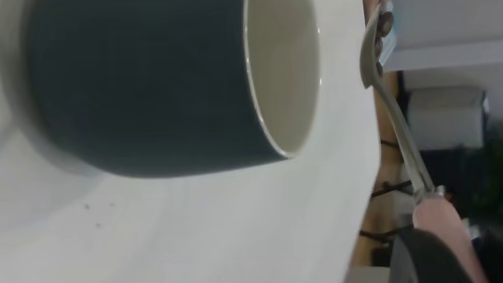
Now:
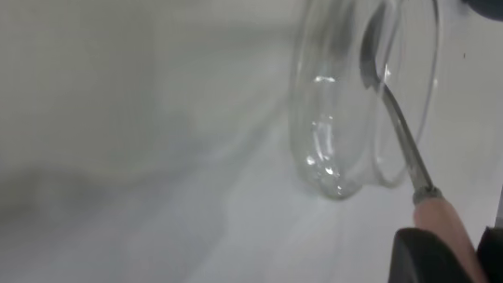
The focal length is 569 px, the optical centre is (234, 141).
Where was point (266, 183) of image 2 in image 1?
out of view
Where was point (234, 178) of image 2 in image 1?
out of view
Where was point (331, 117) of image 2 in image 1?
out of view
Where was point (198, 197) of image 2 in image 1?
out of view
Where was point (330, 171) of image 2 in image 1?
out of view
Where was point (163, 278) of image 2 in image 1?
out of view
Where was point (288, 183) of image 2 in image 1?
out of view
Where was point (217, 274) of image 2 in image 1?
out of view
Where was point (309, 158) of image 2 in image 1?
out of view
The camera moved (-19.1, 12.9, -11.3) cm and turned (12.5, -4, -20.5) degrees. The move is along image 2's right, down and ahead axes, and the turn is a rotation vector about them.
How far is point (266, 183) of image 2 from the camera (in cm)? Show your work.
In image 1: out of view, so can't triangulate
Estimated depth ~ 17.6 cm
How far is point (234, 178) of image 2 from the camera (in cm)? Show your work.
In image 1: out of view, so can't triangulate
Estimated depth ~ 15.9 cm
